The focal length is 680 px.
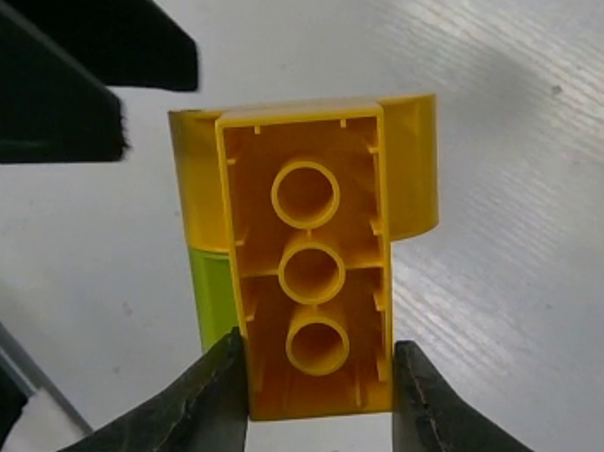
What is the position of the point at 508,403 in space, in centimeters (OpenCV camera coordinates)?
(9.4, 8.1, 29.9)

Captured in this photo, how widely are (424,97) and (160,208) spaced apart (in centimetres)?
28.7

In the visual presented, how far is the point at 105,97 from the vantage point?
0.128 m

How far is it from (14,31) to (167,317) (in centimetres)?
30.2

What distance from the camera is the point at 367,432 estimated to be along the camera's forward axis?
336 millimetres

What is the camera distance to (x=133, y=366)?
1.394 ft

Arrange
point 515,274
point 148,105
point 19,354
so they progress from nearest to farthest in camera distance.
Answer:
point 515,274, point 148,105, point 19,354

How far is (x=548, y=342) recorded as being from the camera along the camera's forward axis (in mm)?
290

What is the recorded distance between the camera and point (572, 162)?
289 millimetres

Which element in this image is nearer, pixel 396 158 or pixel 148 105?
pixel 396 158

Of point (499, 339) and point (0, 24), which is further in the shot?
point (499, 339)

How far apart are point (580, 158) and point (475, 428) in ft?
0.748

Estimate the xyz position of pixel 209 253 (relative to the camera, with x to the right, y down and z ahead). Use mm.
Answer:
(-21, 7, 158)

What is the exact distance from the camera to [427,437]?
0.282 feet

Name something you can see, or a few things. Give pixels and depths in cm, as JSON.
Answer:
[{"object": "lime green brick", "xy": [209, 303], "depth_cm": 16.2}, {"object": "orange-yellow brick", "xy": [305, 272], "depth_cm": 13.9}]

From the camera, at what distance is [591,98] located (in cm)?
28.6

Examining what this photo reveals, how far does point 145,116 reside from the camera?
42.6 centimetres

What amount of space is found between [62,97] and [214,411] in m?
0.064
